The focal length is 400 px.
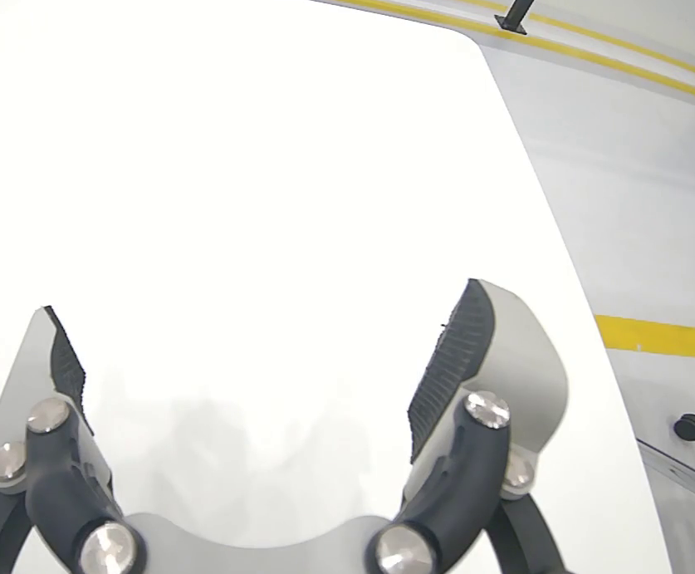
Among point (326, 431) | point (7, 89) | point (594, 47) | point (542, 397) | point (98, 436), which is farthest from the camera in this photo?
point (594, 47)

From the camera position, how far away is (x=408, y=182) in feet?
1.019

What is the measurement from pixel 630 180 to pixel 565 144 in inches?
10.17

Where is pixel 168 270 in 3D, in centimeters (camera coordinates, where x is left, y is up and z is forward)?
(10.1, 1.0, 22.3)

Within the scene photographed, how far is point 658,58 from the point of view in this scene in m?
2.283

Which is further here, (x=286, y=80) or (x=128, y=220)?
(x=286, y=80)

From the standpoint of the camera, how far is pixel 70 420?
0.252 ft

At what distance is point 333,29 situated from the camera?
40.1 cm

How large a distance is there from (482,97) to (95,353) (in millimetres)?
393

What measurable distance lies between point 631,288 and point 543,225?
3.650 ft

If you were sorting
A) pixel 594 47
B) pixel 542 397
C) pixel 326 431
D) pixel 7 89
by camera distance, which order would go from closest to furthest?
pixel 542 397 → pixel 326 431 → pixel 7 89 → pixel 594 47

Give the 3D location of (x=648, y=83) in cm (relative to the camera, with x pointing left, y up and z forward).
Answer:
(-154.7, 103.9, 214.4)

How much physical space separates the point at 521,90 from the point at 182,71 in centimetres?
179.1

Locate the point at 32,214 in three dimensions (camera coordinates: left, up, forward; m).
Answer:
(0.187, 0.042, 0.216)

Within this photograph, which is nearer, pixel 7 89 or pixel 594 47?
pixel 7 89

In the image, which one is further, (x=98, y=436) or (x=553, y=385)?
(x=98, y=436)

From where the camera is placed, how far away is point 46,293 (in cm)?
19.6

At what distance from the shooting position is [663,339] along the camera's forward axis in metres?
1.179

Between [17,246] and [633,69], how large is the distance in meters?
2.732

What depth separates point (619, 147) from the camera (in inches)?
66.50

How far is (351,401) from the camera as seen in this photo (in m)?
0.215

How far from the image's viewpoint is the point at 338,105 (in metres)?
0.339

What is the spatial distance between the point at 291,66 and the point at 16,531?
0.377 metres
